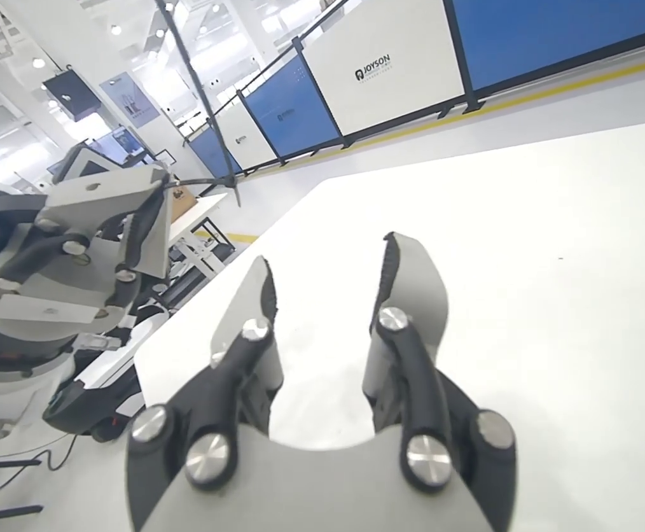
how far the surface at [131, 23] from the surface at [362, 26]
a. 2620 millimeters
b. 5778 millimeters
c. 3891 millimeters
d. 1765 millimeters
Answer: c
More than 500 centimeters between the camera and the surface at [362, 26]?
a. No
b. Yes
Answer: a
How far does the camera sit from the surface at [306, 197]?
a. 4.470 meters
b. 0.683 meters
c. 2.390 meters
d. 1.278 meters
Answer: b
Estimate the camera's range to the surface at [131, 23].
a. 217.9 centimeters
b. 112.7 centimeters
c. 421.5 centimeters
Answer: c
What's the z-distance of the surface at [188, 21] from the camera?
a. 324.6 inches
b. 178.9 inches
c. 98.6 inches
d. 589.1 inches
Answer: b
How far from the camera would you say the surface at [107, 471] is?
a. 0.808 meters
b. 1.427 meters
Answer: b
